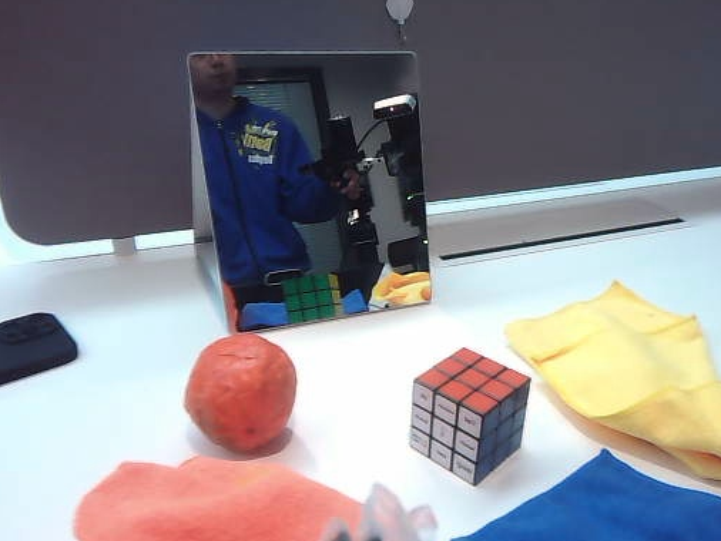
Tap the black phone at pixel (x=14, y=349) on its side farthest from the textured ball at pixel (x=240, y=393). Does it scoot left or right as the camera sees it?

Right

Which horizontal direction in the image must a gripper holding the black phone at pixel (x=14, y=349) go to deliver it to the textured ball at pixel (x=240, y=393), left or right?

Right

